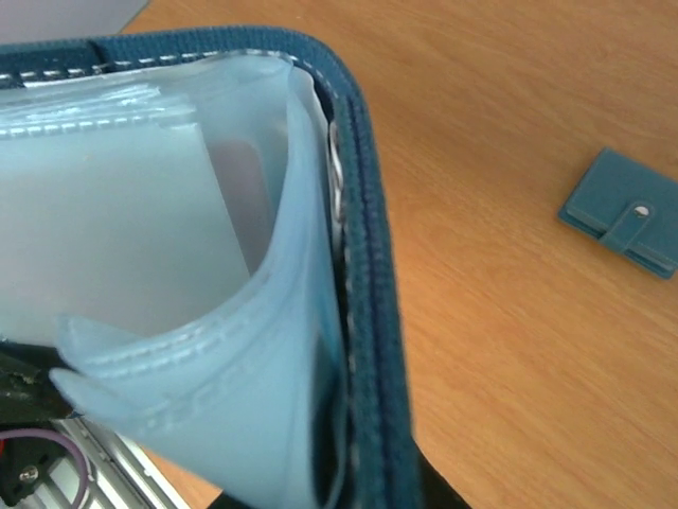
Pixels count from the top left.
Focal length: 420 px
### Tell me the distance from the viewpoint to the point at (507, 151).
40.3 centimeters from the camera.

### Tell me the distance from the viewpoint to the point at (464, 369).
36.0 centimeters from the camera.

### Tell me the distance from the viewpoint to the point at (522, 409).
34.4 centimeters from the camera.

